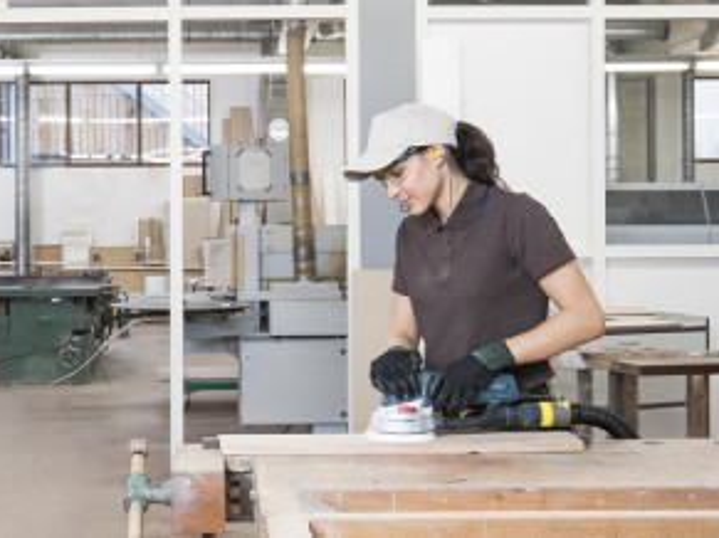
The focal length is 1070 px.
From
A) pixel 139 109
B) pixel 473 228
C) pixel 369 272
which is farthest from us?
pixel 139 109

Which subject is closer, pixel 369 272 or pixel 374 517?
pixel 374 517

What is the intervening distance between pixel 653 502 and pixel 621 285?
9.01ft

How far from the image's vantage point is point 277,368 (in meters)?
4.72

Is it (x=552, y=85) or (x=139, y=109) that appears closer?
(x=552, y=85)

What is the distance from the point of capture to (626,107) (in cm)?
463

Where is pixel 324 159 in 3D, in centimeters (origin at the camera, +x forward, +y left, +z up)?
(1092, 36, 111)

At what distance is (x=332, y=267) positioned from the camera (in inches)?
193

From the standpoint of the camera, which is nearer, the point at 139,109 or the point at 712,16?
the point at 712,16

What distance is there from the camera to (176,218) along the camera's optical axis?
4123 mm

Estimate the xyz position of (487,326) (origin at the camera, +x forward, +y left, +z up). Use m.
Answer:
(2.11, -0.24, -0.11)

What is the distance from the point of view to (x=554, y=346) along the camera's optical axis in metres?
2.02

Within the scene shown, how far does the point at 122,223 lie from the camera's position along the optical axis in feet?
38.5

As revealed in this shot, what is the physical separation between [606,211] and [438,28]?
3.09ft

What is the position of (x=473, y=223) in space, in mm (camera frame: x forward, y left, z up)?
(2100, -214, 87)

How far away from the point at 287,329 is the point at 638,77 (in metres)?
1.81

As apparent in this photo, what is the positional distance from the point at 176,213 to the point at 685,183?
1.96m

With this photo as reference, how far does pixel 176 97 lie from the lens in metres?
4.03

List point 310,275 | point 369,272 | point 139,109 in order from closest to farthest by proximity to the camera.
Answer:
1. point 369,272
2. point 310,275
3. point 139,109

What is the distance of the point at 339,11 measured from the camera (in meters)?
4.07

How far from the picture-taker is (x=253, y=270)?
4.74 meters

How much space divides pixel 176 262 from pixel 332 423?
1129mm

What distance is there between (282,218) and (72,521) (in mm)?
2827
